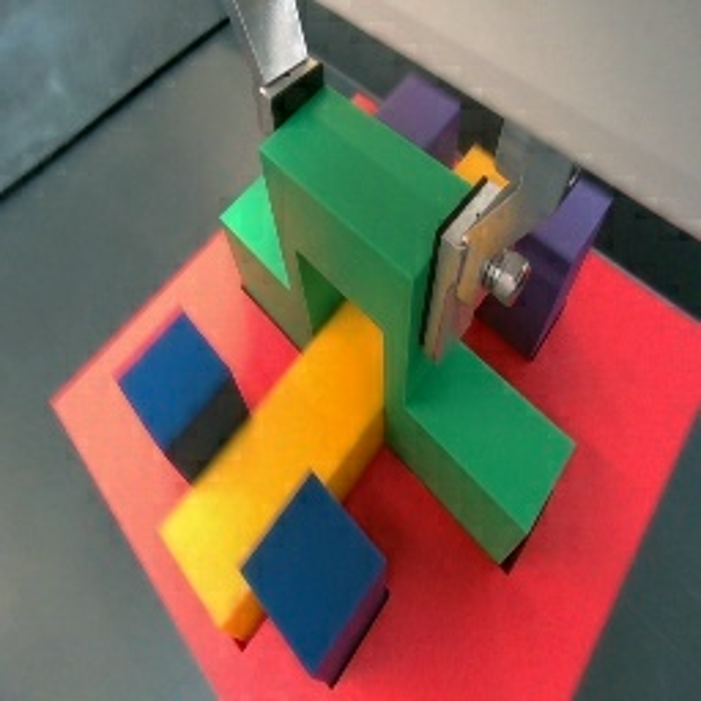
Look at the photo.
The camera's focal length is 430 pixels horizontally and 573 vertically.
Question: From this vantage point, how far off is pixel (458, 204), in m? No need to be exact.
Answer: It's about 0.12 metres away.

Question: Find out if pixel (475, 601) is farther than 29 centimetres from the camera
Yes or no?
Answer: no

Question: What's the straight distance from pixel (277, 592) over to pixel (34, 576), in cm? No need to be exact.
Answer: They're about 19 centimetres apart.

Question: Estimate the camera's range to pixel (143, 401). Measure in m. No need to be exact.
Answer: Pixel (143, 401) sits about 0.14 metres away.

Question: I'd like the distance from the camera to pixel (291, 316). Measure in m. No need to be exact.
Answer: Close to 0.20 metres.

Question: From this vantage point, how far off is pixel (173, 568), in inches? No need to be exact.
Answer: Looks like 7 inches.

